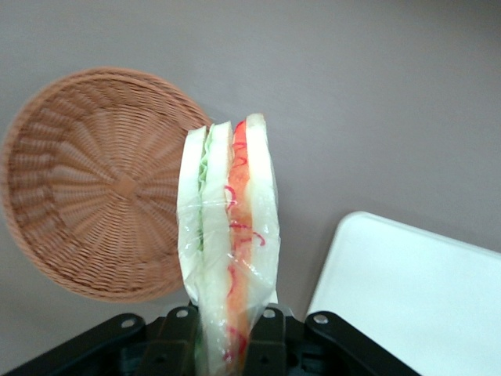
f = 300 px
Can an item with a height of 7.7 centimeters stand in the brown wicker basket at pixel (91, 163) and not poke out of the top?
no

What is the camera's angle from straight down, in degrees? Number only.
6

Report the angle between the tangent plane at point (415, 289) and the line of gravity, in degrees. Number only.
89

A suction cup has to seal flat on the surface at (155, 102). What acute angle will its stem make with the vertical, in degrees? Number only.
64

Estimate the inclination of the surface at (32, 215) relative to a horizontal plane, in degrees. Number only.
60

